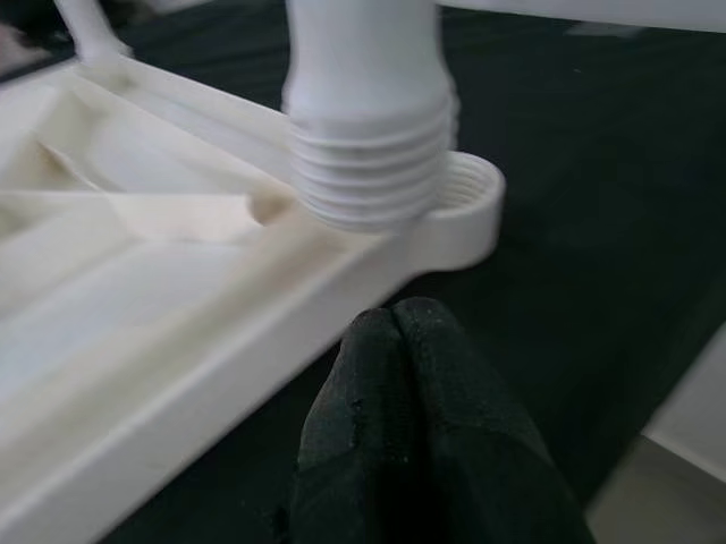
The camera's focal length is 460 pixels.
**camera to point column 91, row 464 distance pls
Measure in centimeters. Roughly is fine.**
roughly 12 centimeters

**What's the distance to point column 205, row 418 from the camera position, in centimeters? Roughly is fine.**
roughly 15 centimeters

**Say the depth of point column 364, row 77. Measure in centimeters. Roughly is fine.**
roughly 11 centimeters

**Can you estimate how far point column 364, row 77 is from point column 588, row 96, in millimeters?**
roughly 258 millimeters

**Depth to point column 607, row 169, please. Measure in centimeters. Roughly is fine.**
roughly 24 centimeters

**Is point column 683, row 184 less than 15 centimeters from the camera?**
no

